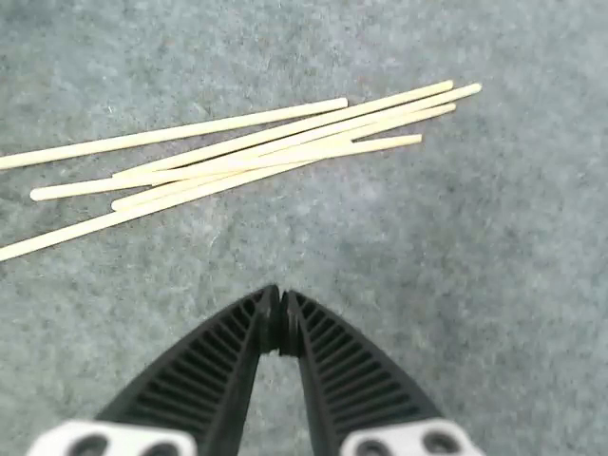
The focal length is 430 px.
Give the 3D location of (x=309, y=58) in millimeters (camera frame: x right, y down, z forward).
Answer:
(6, -96, 244)

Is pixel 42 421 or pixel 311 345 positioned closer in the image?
pixel 311 345

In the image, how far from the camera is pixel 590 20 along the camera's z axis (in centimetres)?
28.0

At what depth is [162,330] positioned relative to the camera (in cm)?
20.7

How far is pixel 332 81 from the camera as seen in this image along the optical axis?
0.795 ft

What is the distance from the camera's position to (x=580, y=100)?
0.866 ft

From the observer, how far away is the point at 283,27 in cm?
24.6

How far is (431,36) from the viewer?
259 millimetres

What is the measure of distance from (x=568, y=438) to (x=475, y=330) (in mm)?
75

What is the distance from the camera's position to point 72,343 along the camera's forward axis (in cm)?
20.2

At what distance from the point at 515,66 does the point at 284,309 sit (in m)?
0.228

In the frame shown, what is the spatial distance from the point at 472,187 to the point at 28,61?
0.811ft

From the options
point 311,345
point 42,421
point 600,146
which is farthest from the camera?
point 600,146

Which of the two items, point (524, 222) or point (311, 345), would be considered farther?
point (524, 222)

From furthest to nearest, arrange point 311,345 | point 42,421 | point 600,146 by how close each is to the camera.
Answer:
1. point 600,146
2. point 42,421
3. point 311,345

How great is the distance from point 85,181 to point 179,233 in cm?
5.3

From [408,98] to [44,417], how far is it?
0.244 m

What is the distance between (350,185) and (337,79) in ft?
0.205

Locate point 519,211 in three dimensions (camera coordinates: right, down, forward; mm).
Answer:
(124, -9, 243)

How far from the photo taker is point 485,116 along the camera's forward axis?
0.825 ft

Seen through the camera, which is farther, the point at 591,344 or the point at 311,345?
the point at 591,344

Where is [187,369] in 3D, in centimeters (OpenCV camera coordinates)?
(-2.4, 3.1, 9.3)

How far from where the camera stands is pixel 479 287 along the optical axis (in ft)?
0.760
